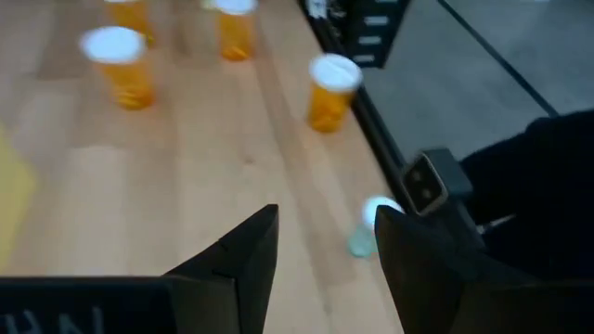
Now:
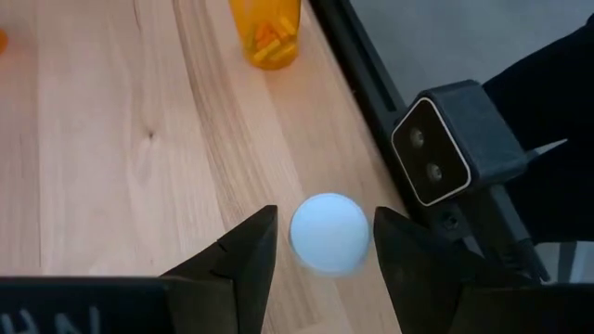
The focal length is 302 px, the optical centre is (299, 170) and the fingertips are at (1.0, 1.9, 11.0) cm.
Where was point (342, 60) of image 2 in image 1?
[367, 134]
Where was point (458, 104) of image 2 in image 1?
[440, 160]
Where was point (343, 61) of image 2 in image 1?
[369, 135]
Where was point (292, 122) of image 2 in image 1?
[338, 164]
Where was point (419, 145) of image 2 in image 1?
[417, 180]
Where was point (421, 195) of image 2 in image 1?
[417, 207]
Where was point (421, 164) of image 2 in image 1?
[419, 189]
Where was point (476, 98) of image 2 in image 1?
[449, 158]
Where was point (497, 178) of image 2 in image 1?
[459, 195]
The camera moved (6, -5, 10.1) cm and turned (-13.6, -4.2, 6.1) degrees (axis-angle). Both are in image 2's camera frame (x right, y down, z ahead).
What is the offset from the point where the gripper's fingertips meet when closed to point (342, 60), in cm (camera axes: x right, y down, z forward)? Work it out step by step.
In image 1: (367, 134)
Lens distortion: small
Without the rotation = (367, 134) rotated by (13.6, 4.2, -6.1) degrees = (387, 47)
Disparity in x = 387 - 342 = 45 px
Pixels from centre = 387 - 299 = 88 px
Depth = (focal length × move right - pixels from centre × move ahead) / disparity = (302 × 6 - 88 × 10.1) / 45 = (1812 - 888.8) / 45 = 923.2 / 45 = 20.5 cm
Right of the camera = (x - centre x) × depth / focal length = (342 - 299) × 20.5 / 302 = 2.9 cm
Down from the camera = (y - centre y) × depth / focal length = (60 - 170) × 20.5 / 302 = -7.5 cm
From the fingertips = (right, down, depth) - fingertips = (2.9, -7.5, 20.5) - (1.0, 1.9, 11.0) = (1.9, -9.4, 9.5) cm
Between the fingers? no
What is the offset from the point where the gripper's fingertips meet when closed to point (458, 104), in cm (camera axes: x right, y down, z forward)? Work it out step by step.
In image 1: (440, 160)
Lens distortion: small
Without the rotation = (440, 160) rotated by (13.6, 4.2, -6.1) degrees = (469, 67)
Disparity in y = 67 - 104 = -37 px
Pixels from centre = 67 - 170 = -103 px
Depth = (focal length × move down - pixels from centre × move ahead) / disparity = (302 × (-5) - (-103) × 10.1) / (-37) = (-1510 - (-1040.3)) / (-37) = -469.7 / (-37) = 12.7 cm
Right of the camera = (x - centre x) × depth / focal length = (458 - 299) × 12.7 / 302 = 6.7 cm
Down from the camera = (y - centre y) × depth / focal length = (104 - 170) × 12.7 / 302 = -2.8 cm
From the fingertips = (right, down, depth) - fingertips = (6.7, -2.8, 12.7) - (1.0, 1.9, 11.0) = (5.7, -4.7, 1.7) cm
Between the fingers? no
